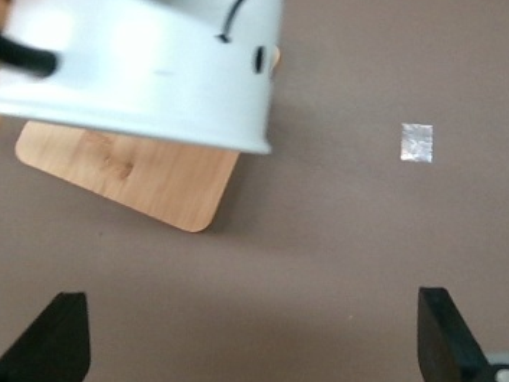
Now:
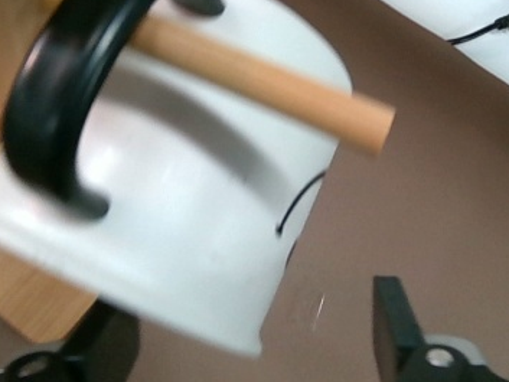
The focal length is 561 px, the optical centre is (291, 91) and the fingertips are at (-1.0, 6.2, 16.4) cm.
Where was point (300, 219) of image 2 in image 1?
[256, 26]
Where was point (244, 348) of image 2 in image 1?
[243, 146]
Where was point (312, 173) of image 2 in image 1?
out of view
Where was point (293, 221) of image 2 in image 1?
[243, 28]
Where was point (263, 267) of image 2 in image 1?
[217, 72]
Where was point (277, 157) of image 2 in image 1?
out of view
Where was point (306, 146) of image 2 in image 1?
out of view
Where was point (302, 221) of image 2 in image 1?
[261, 27]
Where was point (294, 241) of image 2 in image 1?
[258, 48]
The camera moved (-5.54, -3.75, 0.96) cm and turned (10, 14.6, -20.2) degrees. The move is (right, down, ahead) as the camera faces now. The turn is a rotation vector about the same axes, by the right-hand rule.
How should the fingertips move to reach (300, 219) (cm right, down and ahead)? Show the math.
In image 1: (256, 26)
Lens distortion: small
Without the rotation = (256, 26) rotated by (-10, -14.6, 20.2) degrees = (119, 88)
Parallax in x = 119 - 300 = -181 px
Pixels from centre = 119 - 291 = -172 px
Depth = (focal length * move right - pixels from centre * move ahead) / parallax = (561 * (-5.54) - (-172) * 0.96) / (-181) = (-3107.94 - (-165.12)) / (-181) = -2942.82 / (-181) = 16.3 cm
Right of the camera = (x - centre x) * depth / focal length = (300 - 291) * 16.3 / 561 = 0.3 cm
Down from the camera = (y - centre y) * depth / focal length = (219 - 91) * 16.3 / 561 = 3.7 cm
From the fingertips = (right, down, depth) - fingertips = (0.3, 3.7, 16.3) - (-1.0, 6.2, 16.4) = (1.3, -2.5, -0.1) cm
Between the fingers? no
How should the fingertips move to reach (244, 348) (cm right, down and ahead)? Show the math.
In image 1: (243, 146)
Lens distortion: small
Without the rotation = (243, 146) rotated by (-10, -14.6, 20.2) degrees = (55, 204)
Parallax in x = 55 - 244 = -189 px
Pixels from centre = 55 - 291 = -236 px
Depth = (focal length * move right - pixels from centre * move ahead) / parallax = (561 * (-5.54) - (-236) * 0.96) / (-189) = (-3107.94 - (-226.56)) / (-189) = -2881.38 / (-189) = 15.2 cm
Right of the camera = (x - centre x) * depth / focal length = (244 - 291) * 15.2 / 561 = -1.3 cm
Down from the camera = (y - centre y) * depth / focal length = (348 - 91) * 15.2 / 561 = 7.0 cm
From the fingertips = (right, down, depth) - fingertips = (-1.3, 7.0, 15.2) - (-1.0, 6.2, 16.4) = (-0.3, 0.8, -1.2) cm
Between the fingers? yes
